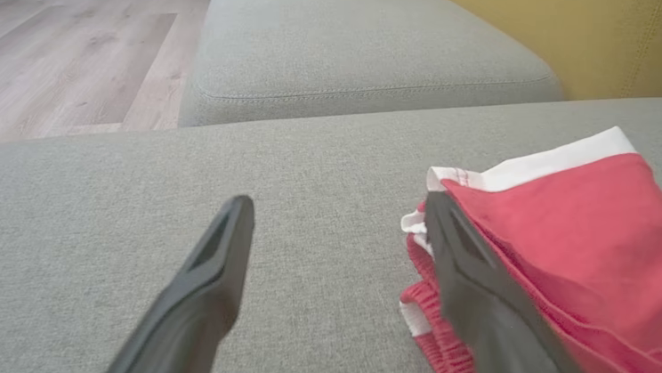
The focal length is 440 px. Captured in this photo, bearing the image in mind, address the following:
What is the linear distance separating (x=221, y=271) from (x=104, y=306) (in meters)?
0.178

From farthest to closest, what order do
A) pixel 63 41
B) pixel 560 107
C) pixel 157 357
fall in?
1. pixel 63 41
2. pixel 560 107
3. pixel 157 357

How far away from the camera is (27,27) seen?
1.986 metres

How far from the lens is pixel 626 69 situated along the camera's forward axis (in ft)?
1.932

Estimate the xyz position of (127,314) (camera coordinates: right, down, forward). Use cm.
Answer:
(-10.2, 6.4, 22.0)

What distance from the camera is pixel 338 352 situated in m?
0.202

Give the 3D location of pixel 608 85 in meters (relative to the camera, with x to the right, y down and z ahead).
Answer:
(0.403, -0.148, 0.615)

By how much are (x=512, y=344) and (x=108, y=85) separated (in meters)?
1.583

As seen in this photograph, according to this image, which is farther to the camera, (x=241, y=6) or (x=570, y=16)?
(x=241, y=6)

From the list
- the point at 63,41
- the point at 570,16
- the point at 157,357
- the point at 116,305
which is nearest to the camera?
the point at 157,357

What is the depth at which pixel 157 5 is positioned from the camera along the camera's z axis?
7.656 ft

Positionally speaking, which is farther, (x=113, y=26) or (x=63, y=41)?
(x=113, y=26)

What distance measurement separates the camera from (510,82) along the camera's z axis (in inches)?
23.66

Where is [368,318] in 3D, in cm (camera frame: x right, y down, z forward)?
(1.9, 6.5, 21.6)

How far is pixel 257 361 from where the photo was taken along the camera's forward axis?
19.9 centimetres

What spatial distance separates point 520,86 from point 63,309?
1.941 ft

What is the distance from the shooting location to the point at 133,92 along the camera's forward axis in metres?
1.379

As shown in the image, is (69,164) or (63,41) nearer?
(69,164)

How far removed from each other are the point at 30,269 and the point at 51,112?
48.31 inches

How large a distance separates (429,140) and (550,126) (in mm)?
119

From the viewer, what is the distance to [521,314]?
0.237ft

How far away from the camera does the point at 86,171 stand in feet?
1.108

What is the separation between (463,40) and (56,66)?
4.985 ft
